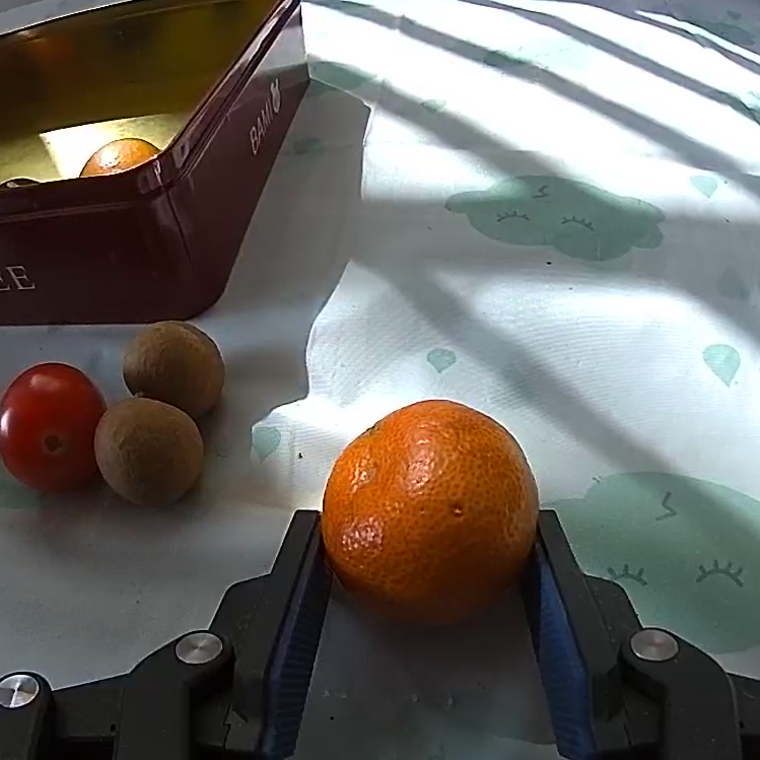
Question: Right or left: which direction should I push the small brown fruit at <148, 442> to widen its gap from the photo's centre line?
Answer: Left

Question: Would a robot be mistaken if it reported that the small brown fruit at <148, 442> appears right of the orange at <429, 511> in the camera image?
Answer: Yes

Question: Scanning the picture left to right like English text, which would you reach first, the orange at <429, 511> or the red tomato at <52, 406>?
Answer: The red tomato

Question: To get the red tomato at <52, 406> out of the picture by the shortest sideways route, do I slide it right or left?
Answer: Left

